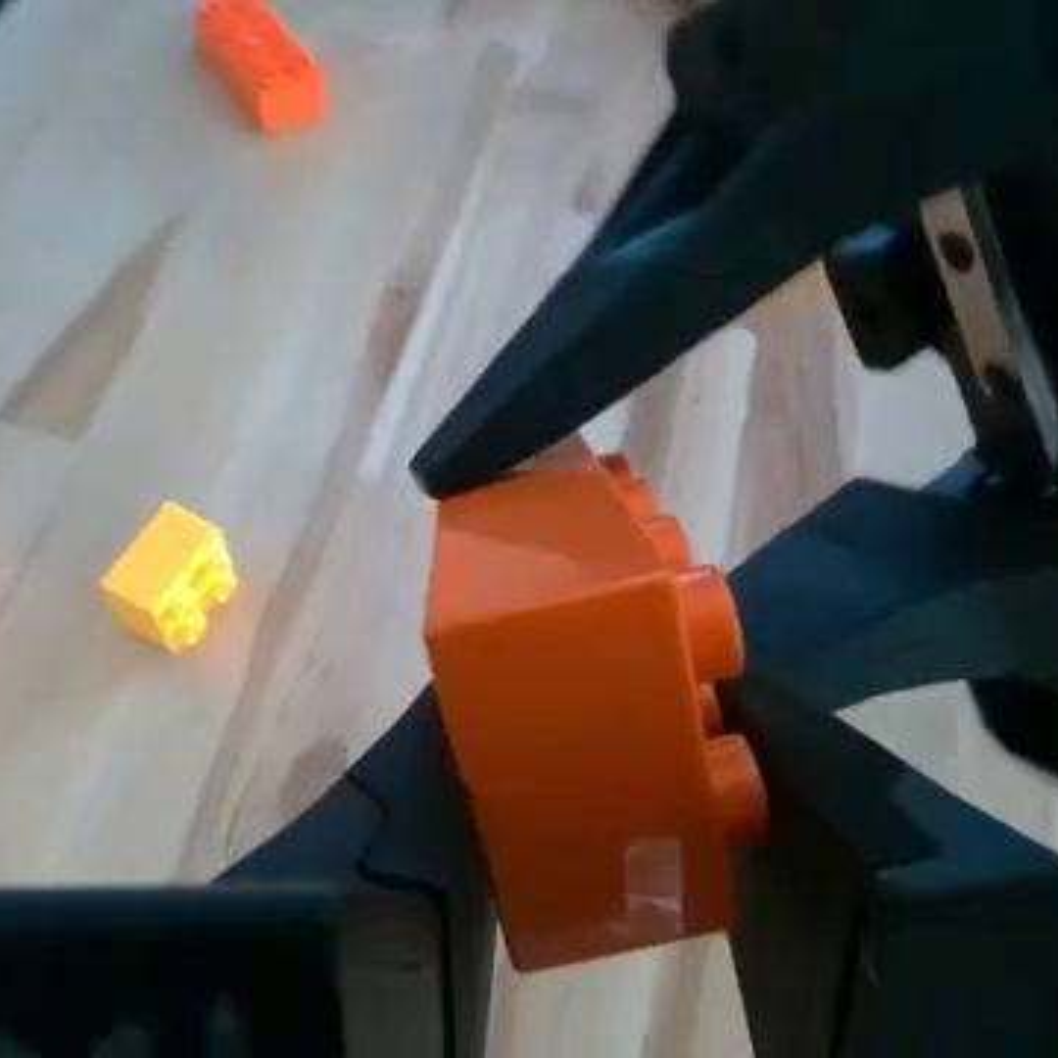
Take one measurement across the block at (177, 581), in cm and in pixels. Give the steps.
Real size ≈ 3.1 cm
Edge pixels: (129, 546), (212, 608)
Size in the image = √((212 - 129)² + (608 - 546)²) = 104 px
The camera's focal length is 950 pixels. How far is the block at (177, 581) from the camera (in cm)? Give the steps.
Distance = focal length · real size / size in the image = 950 · 3.1 / 104 = 28.3 cm
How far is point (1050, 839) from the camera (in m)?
0.30
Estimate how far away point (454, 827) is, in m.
0.07
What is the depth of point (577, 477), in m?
0.11
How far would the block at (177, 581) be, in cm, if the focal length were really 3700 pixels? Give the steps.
Distance = focal length · real size / size in the image = 3700 · 3.1 / 104 = 110.3 cm
